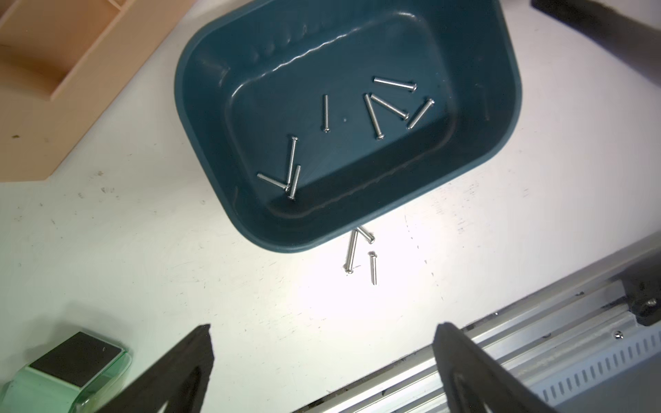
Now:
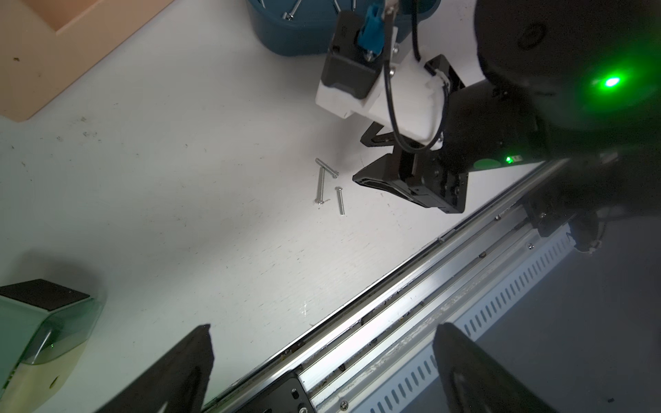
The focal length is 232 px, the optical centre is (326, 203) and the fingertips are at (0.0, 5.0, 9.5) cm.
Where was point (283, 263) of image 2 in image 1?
[303, 330]
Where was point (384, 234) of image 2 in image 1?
[422, 306]
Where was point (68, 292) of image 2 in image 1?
[102, 350]
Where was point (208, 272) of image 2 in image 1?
[227, 333]
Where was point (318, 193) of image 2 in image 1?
[348, 260]
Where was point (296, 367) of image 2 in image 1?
out of view
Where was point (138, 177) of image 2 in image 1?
[157, 236]
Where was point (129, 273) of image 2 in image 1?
[154, 329]
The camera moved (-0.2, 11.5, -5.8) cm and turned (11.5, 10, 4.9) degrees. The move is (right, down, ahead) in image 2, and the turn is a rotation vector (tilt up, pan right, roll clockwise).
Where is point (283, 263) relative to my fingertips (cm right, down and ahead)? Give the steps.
Match in image 1: (303, 330)
Lens distortion: small
With the camera's turn undone = (303, 330) rotated by (-11.5, -10, -4.9) degrees = (269, 409)
Shift in y = 409 - 263 = 146 px
Pixels from centre = 409 - 203 = 206 px
Depth = (focal length * move down - pixels from centre * move ahead) / shift = (232 * 11.5 - 206 * (-5.8)) / 146 = (2668 - (-1194.8)) / 146 = 3862.8 / 146 = 26.5 cm
Right of the camera ≈ -5.0 cm
Down from the camera ≈ 6.4 cm
Offset = (right, down, depth) - fingertips = (-5.0, 6.4, 26.5) - (0.0, 5.0, 9.5) = (-5.0, 1.4, 17.0) cm
Between the fingers? no
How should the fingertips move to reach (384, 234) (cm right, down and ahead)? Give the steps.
Match in image 1: (422, 306)
Lens distortion: small
With the camera's turn undone = (422, 306) rotated by (-11.5, -10, -4.9) degrees = (396, 351)
Shift in y = 351 - 234 = 117 px
Pixels from centre = 351 - 203 = 148 px
Depth = (focal length * move down - pixels from centre * move ahead) / shift = (232 * 11.5 - 148 * (-5.8)) / 117 = (2668 - (-858.4)) / 117 = 3526.4 / 117 = 30.1 cm
Right of the camera ≈ 7.4 cm
Down from the camera ≈ 3.7 cm
Offset = (right, down, depth) - fingertips = (7.4, 3.7, 30.1) - (0.0, 5.0, 9.5) = (7.4, -1.3, 20.6) cm
Between the fingers? no
